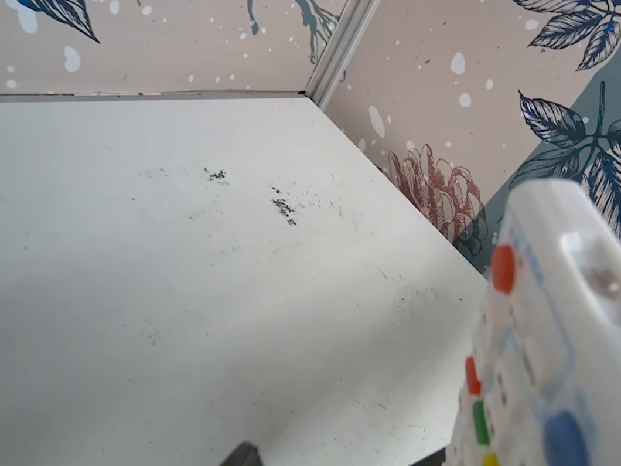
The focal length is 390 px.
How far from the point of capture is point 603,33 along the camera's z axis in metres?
0.516

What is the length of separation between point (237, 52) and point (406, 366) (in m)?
0.537

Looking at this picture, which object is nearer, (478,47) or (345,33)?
(478,47)

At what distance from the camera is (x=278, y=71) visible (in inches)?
31.08

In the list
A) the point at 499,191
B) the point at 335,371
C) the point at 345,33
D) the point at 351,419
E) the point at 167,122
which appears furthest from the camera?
the point at 345,33

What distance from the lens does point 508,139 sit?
651 mm

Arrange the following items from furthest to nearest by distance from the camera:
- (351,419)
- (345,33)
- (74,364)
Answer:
1. (345,33)
2. (351,419)
3. (74,364)

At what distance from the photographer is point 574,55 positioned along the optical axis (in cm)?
55.0

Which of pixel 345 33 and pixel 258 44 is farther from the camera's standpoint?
pixel 345 33

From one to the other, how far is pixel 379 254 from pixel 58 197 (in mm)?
374

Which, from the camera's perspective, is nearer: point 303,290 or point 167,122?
point 303,290

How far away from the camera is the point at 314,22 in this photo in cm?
75.1

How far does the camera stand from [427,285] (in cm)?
59.9

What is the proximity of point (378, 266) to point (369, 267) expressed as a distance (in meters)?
0.019

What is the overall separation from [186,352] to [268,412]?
0.086 m

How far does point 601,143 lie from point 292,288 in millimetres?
530

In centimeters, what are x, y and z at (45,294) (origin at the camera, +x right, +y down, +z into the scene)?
(-20.1, 4.5, 36.9)

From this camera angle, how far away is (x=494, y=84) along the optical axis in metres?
0.644

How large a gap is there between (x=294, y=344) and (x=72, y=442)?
185 millimetres

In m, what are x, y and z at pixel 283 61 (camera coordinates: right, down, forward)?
(-0.043, -0.302, 0.778)

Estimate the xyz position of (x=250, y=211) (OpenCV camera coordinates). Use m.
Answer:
(-0.070, -0.026, 0.536)

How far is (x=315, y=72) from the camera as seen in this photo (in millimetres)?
853

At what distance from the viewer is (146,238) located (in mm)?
444
